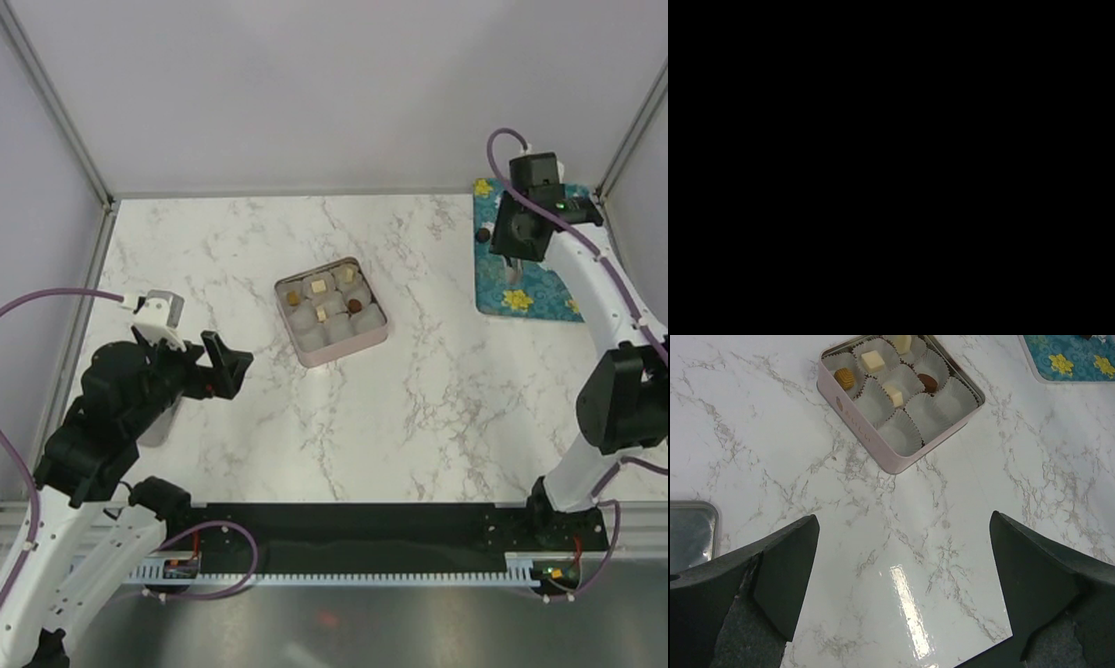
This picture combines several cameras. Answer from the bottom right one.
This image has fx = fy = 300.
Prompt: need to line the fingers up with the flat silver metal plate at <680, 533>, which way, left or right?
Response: left

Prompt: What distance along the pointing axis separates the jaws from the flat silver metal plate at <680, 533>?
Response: 3.2 inches

